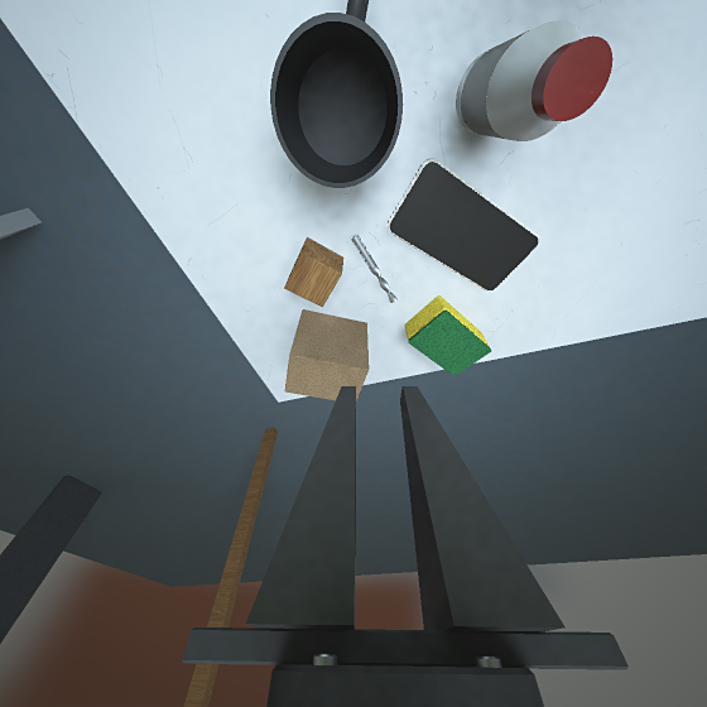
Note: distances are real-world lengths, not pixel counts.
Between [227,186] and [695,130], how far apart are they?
16.62 inches

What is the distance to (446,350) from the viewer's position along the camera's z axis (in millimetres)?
357

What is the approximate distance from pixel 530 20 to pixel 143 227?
114.5 cm

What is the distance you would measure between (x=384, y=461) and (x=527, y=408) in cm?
93.4

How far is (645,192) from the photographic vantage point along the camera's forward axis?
10.94 inches

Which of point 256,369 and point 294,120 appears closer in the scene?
point 294,120

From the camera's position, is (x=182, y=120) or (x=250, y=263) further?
(x=250, y=263)

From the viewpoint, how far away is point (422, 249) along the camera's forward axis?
30.8 centimetres

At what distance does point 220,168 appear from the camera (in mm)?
270

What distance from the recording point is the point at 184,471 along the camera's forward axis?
2.058 m

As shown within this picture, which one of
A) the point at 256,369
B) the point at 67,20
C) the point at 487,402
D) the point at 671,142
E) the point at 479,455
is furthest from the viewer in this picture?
the point at 479,455

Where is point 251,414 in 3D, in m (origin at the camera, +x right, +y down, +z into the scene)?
(-0.578, 0.348, 1.617)

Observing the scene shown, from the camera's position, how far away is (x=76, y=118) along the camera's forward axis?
0.811ft

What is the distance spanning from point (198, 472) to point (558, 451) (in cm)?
246.0

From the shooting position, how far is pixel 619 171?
0.875 feet

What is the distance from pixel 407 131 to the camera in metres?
0.250

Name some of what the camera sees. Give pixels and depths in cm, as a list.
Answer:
- box [327, 356]: 31.1 cm
- mug [336, 99]: 23.4 cm
- cube [314, 273]: 28.8 cm
- bottle [533, 82]: 15.0 cm
- sponge [446, 336]: 34.3 cm
- phone [460, 227]: 29.4 cm

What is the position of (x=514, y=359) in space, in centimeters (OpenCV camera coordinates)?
(74.7, 2.6, 132.1)
